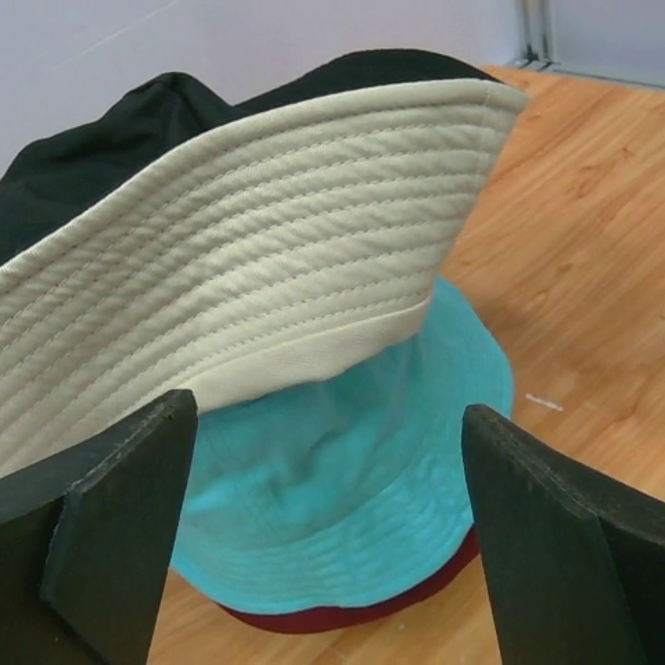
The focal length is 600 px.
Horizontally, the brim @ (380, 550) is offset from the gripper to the right.
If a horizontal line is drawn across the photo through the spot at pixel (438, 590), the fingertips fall above it.
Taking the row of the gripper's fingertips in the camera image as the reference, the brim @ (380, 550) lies below it.
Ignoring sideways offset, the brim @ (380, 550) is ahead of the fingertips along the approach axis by 0.6 inches.
